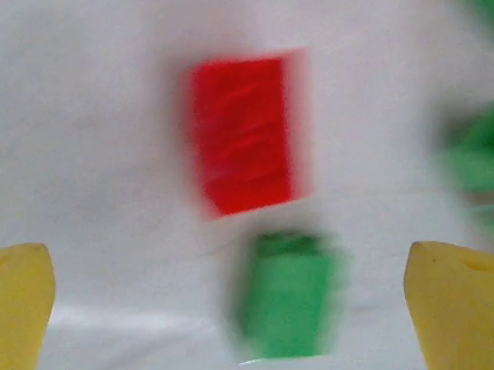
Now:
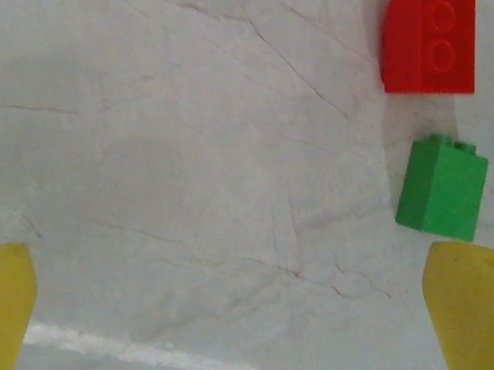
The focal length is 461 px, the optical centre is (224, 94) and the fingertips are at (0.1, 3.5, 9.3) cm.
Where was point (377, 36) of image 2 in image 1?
[177, 135]
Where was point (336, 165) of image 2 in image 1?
[138, 292]
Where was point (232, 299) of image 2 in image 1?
out of view
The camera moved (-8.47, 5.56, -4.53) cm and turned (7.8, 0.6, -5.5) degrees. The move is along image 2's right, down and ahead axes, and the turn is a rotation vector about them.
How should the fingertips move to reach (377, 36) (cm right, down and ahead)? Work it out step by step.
In image 1: (177, 135)
Lens distortion: small
Without the rotation = (177, 135) rotated by (-7.8, -0.6, 5.5) degrees = (164, 194)
Disparity in x = 164 - 377 = -213 px
Pixels from centre = 164 - 224 = -60 px
Depth = (focal length * move right - pixels from centre * move ahead) / disparity = (461 * (-8.47) - (-60) * (-4.53)) / (-213) = (-3904.67 - 271.8) / (-213) = -4176.47 / (-213) = 19.6 cm
Right of the camera = (x - centre x) * depth / focal length = (377 - 224) * 19.6 / 461 = 6.5 cm
Down from the camera = (y - centre y) * depth / focal length = (36 - 94) * 19.6 / 461 = -2.5 cm
From the fingertips = (right, down, depth) - fingertips = (6.5, -2.5, 19.6) - (0.1, 3.5, 9.3) = (6.4, -6.0, 10.3) cm
Would the fingertips close on that exact spot? no
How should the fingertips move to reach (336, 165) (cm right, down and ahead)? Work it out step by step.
In image 1: (138, 292)
Lens distortion: small
Without the rotation = (138, 292) rotated by (-7.8, -0.6, 5.5) degrees = (104, 362)
Disparity in x = 104 - 336 = -232 px
Pixels from centre = 104 - 224 = -120 px
Depth = (focal length * move right - pixels from centre * move ahead) / disparity = (461 * (-8.47) - (-120) * (-4.53)) / (-232) = (-3904.67 - 543.6) / (-232) = -4448.27 / (-232) = 19.2 cm
Right of the camera = (x - centre x) * depth / focal length = (336 - 224) * 19.2 / 461 = 4.7 cm
Down from the camera = (y - centre y) * depth / focal length = (165 - 94) * 19.2 / 461 = 3.0 cm
From the fingertips = (right, down, depth) - fingertips = (4.7, 3.0, 19.2) - (0.1, 3.5, 9.3) = (4.6, -0.5, 9.9) cm
Would the fingertips close on that exact spot? no
